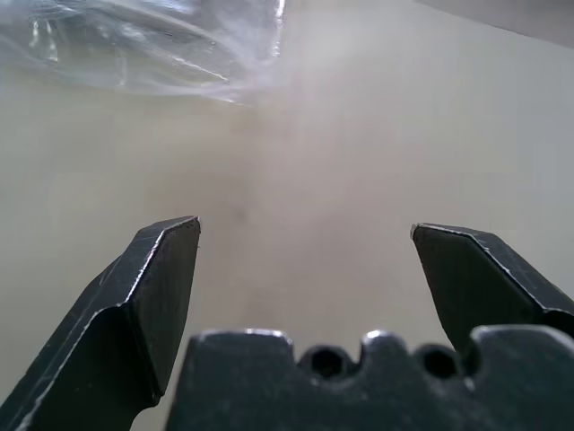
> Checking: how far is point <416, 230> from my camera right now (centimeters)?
~9.9 centimeters
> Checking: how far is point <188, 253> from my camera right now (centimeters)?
~9.1 centimeters
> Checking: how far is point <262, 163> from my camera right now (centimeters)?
~16.8 centimeters
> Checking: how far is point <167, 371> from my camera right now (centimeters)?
~6.9 centimeters
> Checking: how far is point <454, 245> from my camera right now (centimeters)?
~8.0 centimeters
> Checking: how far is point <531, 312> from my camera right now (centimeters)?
~6.0 centimeters
